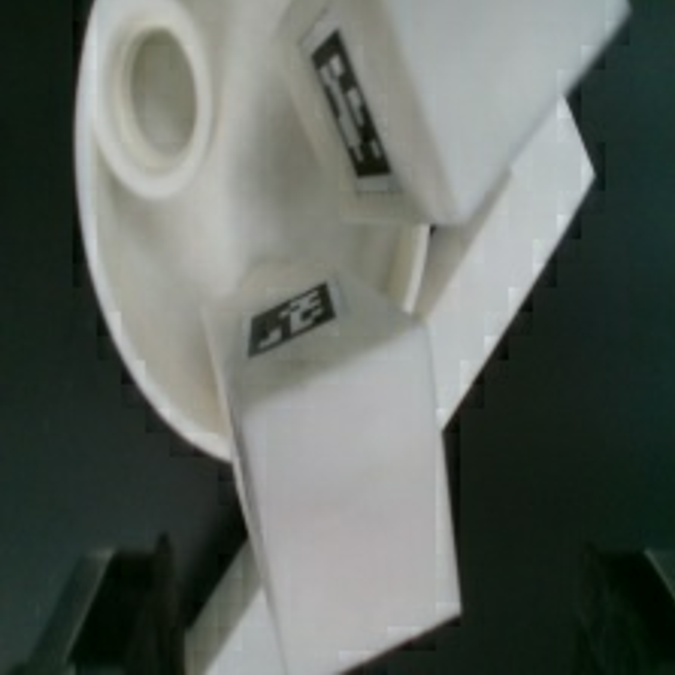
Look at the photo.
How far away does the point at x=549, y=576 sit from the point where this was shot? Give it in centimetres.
Around 20.9 centimetres
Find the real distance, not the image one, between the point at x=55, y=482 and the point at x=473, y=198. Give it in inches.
Around 6.5 inches
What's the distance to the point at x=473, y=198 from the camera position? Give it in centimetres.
Around 8.4 centimetres
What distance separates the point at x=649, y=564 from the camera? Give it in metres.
Around 0.074 metres
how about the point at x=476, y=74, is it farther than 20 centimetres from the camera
No
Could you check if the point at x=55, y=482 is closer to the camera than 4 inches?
No
